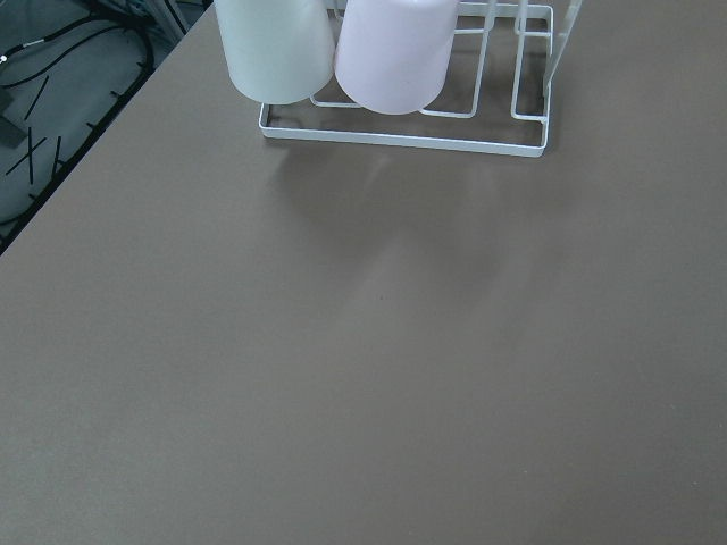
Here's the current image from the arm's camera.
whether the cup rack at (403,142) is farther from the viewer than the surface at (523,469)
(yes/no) Yes.
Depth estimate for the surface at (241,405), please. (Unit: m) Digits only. 0.386
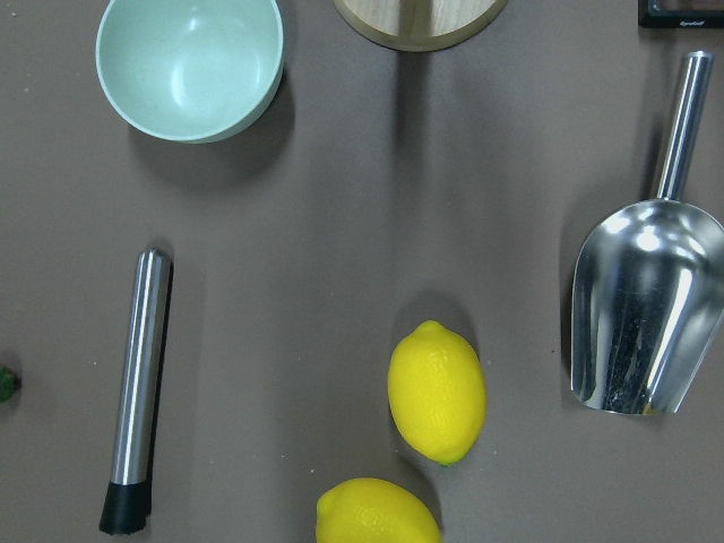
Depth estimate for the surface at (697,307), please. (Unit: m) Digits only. 0.335
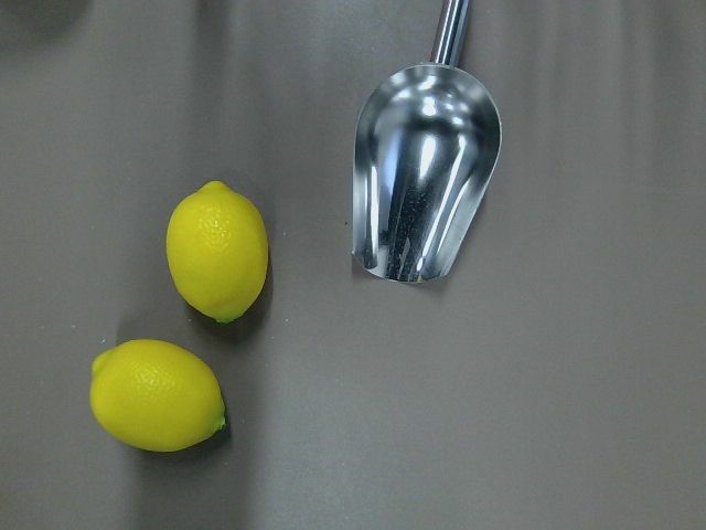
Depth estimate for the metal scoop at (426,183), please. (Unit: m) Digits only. 0.349
